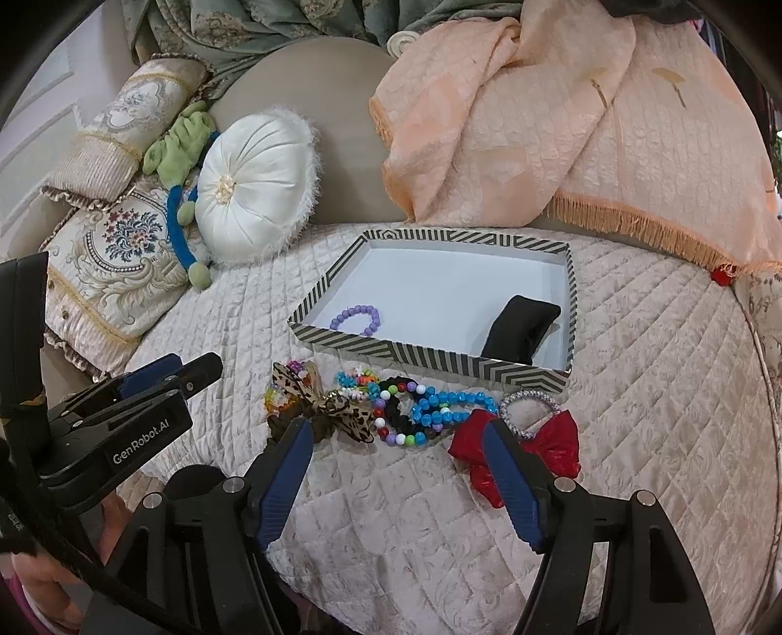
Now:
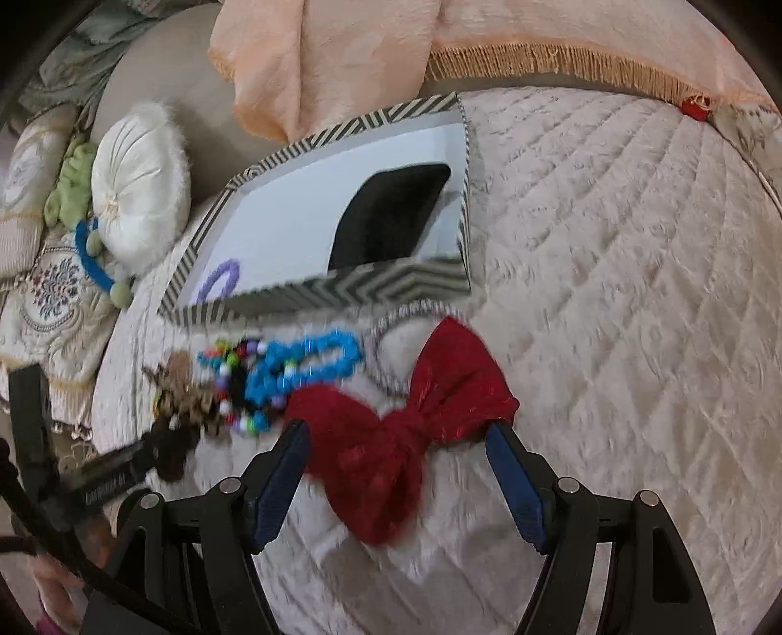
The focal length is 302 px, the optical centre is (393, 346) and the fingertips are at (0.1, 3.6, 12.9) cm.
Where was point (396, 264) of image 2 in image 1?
[537, 368]
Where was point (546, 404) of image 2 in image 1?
[592, 457]
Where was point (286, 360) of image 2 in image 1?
[443, 403]
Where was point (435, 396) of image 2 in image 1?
[546, 446]
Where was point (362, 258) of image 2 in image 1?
[516, 357]
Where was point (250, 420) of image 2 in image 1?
[409, 437]
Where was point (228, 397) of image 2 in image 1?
[383, 416]
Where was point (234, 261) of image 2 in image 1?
[374, 308]
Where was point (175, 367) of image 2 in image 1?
[307, 376]
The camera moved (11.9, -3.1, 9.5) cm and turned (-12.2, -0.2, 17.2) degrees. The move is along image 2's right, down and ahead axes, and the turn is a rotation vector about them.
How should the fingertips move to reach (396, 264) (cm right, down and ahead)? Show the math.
Same point in image 1: (537, 368)
Lens distortion: too large to triangulate
Estimated depth ≈ 14.1 cm
Right of the camera = (x - centre x) · depth / focal length = (396 - 393) · 14.1 / 302 = 0.1 cm
Down from the camera = (y - centre y) · depth / focal length = (264 - 346) · 14.1 / 302 = -3.8 cm
Offset = (right, down, depth) - fingertips = (0.1, -3.8, 14.1) - (0.1, 3.6, 12.9) = (0.0, -7.4, 1.2) cm
Between the fingers? no
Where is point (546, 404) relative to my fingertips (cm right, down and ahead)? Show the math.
Same point in image 1: (592, 457)
Lens distortion: too large to triangulate
Estimated depth ≈ 12.2 cm
Right of the camera ≈ 6.9 cm
Down from the camera ≈ 2.6 cm
Offset = (right, down, depth) - fingertips = (6.9, 2.6, 12.2) - (0.1, 3.6, 12.9) = (6.8, -1.0, -0.7) cm
Between the fingers? no
